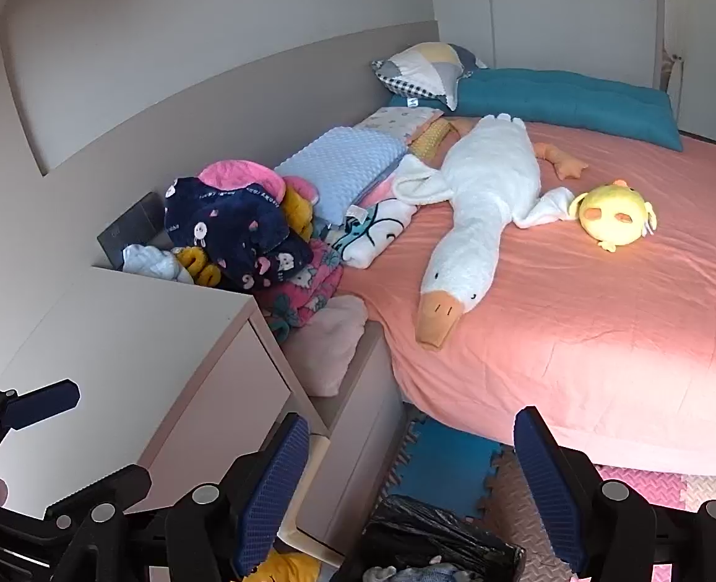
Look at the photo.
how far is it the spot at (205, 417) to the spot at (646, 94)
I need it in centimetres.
205.8
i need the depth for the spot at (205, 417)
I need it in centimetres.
37.6
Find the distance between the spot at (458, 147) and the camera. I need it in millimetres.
987
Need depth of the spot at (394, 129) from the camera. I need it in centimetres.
131.9
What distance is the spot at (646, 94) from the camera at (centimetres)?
124.4
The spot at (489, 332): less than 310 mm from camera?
no
